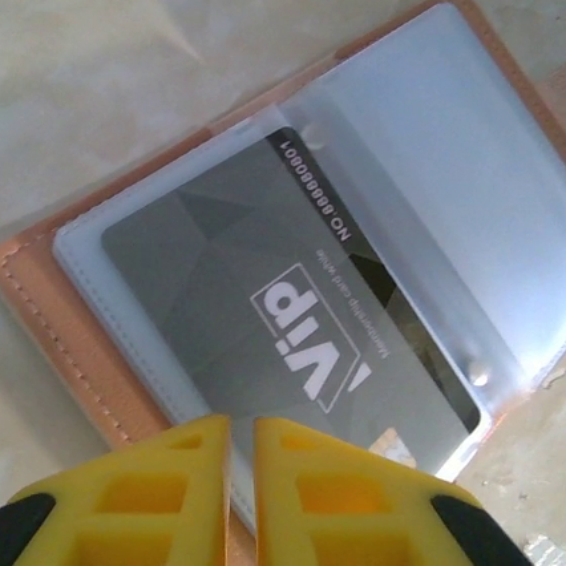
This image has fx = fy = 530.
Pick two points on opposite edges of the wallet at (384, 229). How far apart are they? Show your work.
Real size ~ 10.2 cm
Edge pixels: (295, 75), (495, 421)
Apparent size = sqrt((495 - 295)**2 + (421 - 75)**2) = 400 px
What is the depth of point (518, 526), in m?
0.133
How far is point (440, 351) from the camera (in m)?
0.126
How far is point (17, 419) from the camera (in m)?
0.101
